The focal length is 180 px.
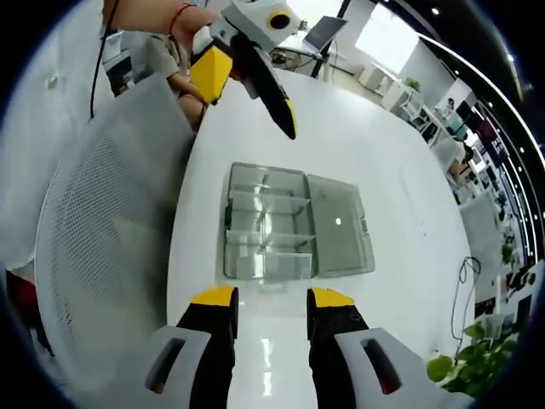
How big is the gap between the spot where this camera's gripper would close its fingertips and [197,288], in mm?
137

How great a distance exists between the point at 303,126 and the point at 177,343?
0.464 m

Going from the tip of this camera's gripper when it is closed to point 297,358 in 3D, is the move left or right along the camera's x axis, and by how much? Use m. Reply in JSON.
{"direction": "right", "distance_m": 0.031}

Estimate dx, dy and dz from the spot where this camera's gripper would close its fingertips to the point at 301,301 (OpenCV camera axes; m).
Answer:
(0.036, 0.071, 0.106)

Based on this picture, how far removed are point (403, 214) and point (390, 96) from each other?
3.836 m

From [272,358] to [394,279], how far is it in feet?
0.898

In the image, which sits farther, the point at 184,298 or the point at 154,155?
the point at 154,155

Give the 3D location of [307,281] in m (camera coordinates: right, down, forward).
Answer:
(0.051, 0.108, 0.247)

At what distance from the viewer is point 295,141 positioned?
14.89 inches

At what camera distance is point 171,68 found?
567mm

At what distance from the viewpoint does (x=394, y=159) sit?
488 mm

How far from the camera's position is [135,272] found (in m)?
0.167

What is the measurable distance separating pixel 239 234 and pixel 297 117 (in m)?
0.365

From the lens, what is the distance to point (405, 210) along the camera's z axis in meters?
0.387

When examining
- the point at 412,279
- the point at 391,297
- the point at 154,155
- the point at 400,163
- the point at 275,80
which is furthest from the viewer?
the point at 400,163

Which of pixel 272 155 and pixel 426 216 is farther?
pixel 426 216

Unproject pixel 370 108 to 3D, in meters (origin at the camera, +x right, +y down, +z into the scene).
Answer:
(0.450, -0.463, 0.655)

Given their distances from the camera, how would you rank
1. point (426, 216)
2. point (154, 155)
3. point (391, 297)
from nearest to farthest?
point (154, 155) < point (391, 297) < point (426, 216)

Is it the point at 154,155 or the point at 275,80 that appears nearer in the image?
the point at 275,80

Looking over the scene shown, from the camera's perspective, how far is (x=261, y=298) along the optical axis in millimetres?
221

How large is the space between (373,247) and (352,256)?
3.31 inches

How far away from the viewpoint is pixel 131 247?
0.174 meters

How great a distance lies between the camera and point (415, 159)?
563 millimetres

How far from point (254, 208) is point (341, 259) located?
0.152 m

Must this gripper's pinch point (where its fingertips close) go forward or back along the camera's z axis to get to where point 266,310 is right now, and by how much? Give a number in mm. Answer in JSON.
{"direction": "forward", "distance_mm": 89}

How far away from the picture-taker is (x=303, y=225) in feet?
0.854

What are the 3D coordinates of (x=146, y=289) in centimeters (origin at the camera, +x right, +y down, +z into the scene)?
(-16.4, 10.5, 17.3)
